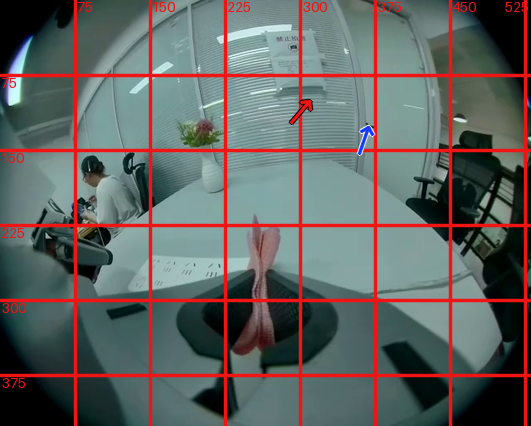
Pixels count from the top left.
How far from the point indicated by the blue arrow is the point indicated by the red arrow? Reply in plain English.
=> Taking depth into account, the point indicated by the red arrow and the point indicated by the blue arrow are 20.9 inches apart.
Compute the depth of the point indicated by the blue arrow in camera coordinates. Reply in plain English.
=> The distance between the lens and the point indicated by the blue arrow is 27.9 inches.
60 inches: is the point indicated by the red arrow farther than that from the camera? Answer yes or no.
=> no
